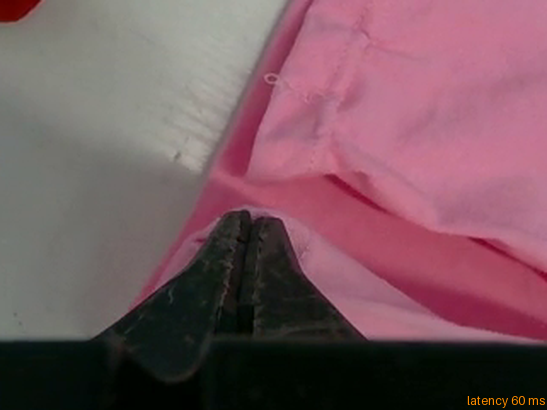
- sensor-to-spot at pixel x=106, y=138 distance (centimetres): 19
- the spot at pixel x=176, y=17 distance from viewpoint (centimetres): 19
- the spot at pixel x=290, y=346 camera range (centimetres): 4
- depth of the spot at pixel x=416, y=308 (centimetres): 21
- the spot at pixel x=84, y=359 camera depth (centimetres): 4
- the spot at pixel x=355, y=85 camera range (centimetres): 20
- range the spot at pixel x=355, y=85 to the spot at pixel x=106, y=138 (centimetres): 8
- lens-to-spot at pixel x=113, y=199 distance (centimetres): 19
